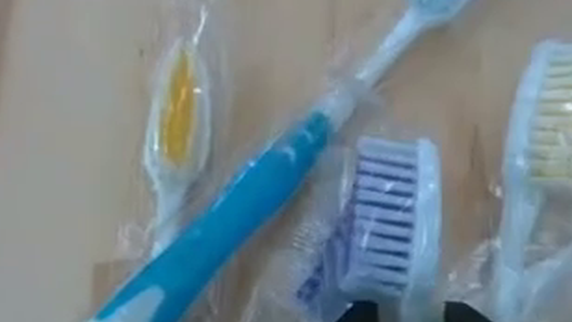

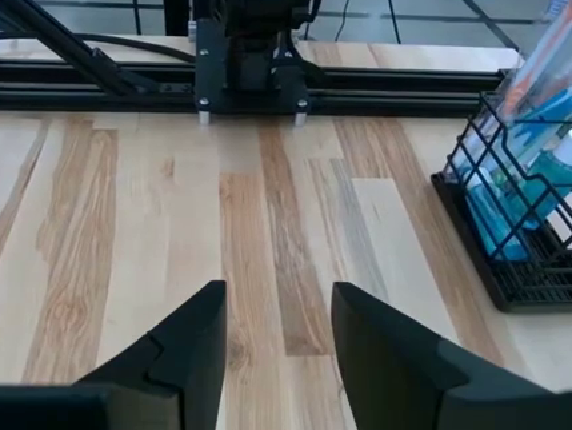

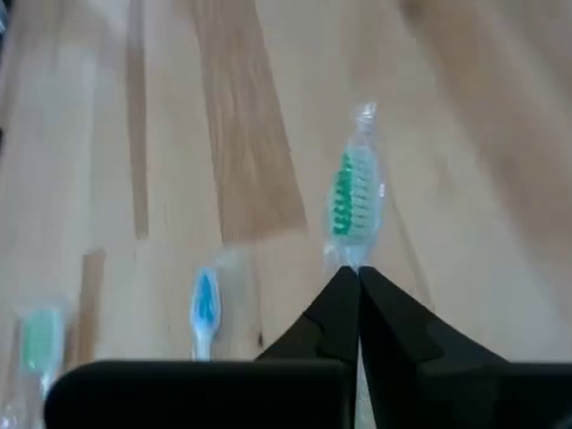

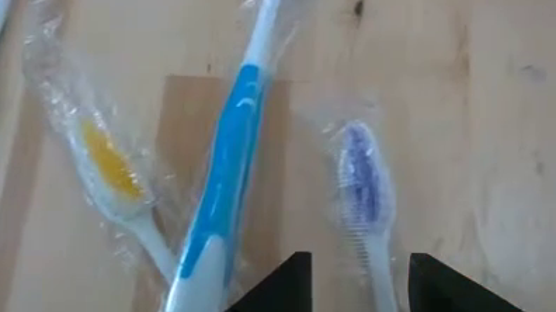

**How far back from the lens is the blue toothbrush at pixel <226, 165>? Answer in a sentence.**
I'd say 124 millimeters.

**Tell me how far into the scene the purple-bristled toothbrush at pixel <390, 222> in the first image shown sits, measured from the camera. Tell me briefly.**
Maybe 116 millimeters.

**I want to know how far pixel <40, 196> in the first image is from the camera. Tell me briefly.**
About 152 millimeters.

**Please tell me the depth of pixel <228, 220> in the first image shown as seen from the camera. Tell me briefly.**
Around 126 millimeters.

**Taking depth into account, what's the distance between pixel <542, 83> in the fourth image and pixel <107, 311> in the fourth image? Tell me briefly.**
Estimated: 139 millimeters.

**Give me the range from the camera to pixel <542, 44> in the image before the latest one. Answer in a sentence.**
Pixel <542, 44> in the image before the latest one sits about 186 millimeters away.

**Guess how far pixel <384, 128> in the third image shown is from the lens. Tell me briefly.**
Around 198 millimeters.

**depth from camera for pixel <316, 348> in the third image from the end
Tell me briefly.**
Somewhere near 312 millimeters.

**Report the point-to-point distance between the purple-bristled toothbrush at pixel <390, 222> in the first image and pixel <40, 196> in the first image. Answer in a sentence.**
They're about 87 millimeters apart.

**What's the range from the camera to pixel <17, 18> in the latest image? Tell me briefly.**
152 millimeters or so.

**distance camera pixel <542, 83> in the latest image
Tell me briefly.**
About 127 millimeters.

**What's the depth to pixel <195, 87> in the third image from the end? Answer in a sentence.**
I'd say 471 millimeters.

